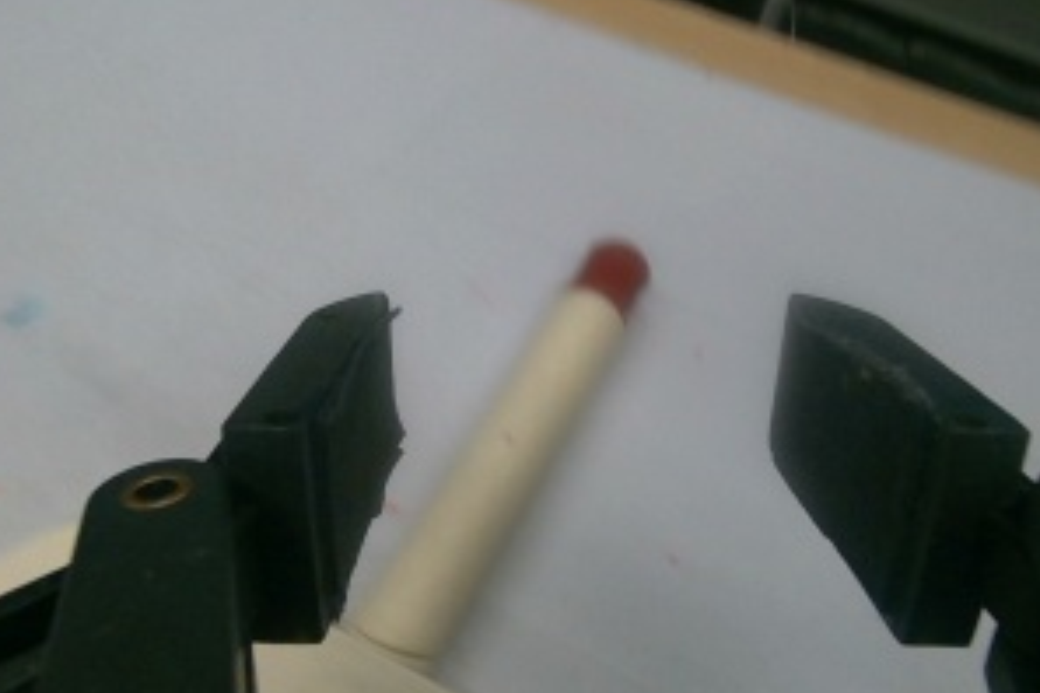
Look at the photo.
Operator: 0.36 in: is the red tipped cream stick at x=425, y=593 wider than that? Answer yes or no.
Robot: yes
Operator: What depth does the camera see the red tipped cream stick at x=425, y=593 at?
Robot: 7.2 in
